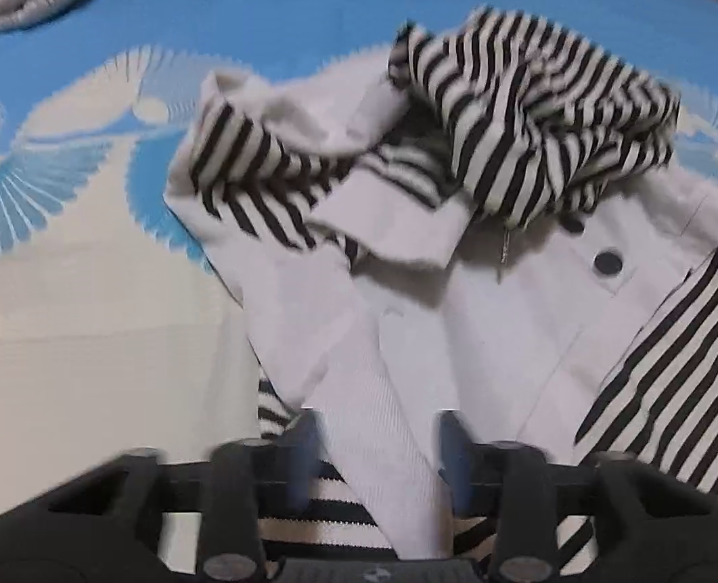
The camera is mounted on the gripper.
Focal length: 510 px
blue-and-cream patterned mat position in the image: 22,226
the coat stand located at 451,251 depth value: coat stand not found
